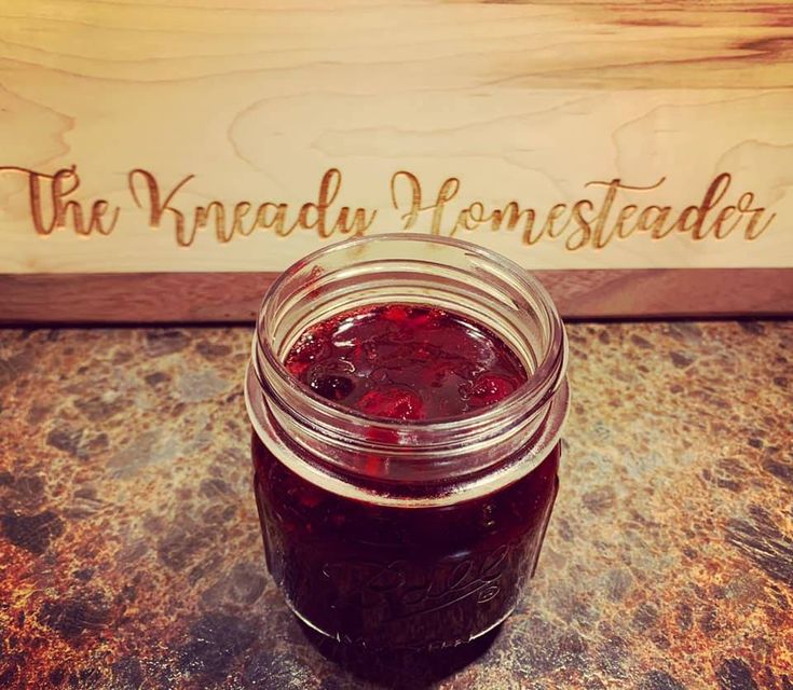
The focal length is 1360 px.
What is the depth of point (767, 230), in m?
0.46
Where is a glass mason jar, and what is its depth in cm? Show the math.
Position in the image: (397, 477)
Opposite edges: (394, 648), (416, 237)
Size in pixels = √((416 − 394)² + (648 − 237)²) = 412 px
True size ≈ 10.5 cm
Depth = focal length × true size / size in pixels = 1360 × 10.5 / 412 = 34.7 cm
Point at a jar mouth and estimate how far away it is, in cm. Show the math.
Position in the image: (443, 425)
Opposite edges: (258, 319), (566, 356)
Size in pixels = √((566 − 258)² + (356 − 319)²) = 310 px
True size ≈ 7.7 cm
Depth = focal length × true size / size in pixels = 1360 × 7.7 / 310 = 33.8 cm
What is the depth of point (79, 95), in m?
0.41
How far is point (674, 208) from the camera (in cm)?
45.0
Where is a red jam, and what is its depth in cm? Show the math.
Position in the image: (401, 543)
Opposite edges: (401, 647), (405, 304)
Size in pixels = √((405 − 401)² + (647 − 304)²) = 343 px
True size ≈ 8.9 cm
Depth = focal length × true size / size in pixels = 1360 × 8.9 / 343 = 35.3 cm
